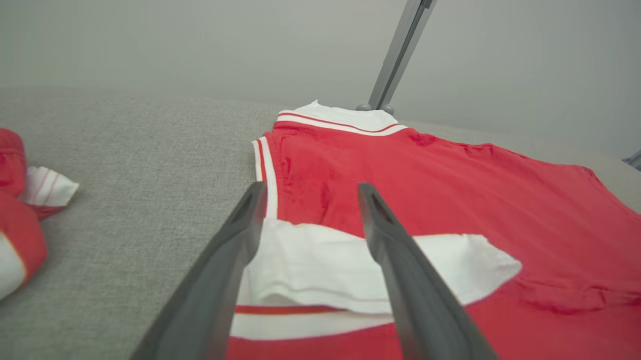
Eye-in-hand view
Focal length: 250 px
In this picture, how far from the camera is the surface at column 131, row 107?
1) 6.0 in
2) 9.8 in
2) 9.8 in
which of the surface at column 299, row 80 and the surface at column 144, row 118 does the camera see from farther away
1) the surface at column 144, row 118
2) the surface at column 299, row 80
2) the surface at column 299, row 80
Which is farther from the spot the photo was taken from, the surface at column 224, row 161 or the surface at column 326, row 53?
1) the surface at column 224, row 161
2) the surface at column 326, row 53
2) the surface at column 326, row 53
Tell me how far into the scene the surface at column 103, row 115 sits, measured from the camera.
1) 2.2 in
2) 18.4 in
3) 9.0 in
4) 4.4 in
3) 9.0 in
